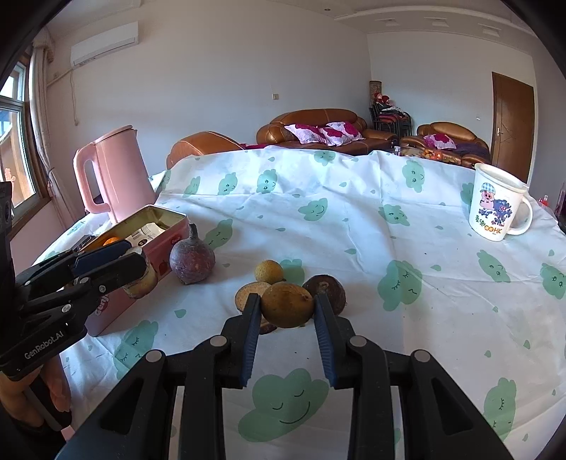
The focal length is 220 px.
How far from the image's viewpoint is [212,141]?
129.6 cm

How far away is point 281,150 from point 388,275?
344 mm

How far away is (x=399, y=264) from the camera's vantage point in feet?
0.643

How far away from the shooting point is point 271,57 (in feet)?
7.070

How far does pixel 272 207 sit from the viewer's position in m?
0.350

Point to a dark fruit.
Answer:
(327, 288)

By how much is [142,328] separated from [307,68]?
12.051 ft

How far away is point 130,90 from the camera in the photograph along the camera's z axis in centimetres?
141.1

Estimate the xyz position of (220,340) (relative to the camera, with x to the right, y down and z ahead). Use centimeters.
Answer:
(-2.5, 3.8, 7.6)

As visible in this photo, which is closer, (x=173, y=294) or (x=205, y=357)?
(x=205, y=357)

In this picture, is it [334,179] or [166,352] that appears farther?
[334,179]

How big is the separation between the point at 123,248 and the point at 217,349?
0.445 ft

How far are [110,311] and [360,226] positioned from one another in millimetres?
322

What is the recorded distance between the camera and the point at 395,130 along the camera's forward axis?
313.3 centimetres

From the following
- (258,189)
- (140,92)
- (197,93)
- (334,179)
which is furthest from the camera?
(197,93)

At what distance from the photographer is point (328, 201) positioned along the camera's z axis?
34.0cm

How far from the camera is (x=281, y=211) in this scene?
1.099 ft

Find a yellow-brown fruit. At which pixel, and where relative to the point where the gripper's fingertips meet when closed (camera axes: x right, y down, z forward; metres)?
(287, 304), offset (0.000, -0.005, -0.021)

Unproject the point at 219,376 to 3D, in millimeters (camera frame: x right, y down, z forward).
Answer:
(-23, 47, 64)
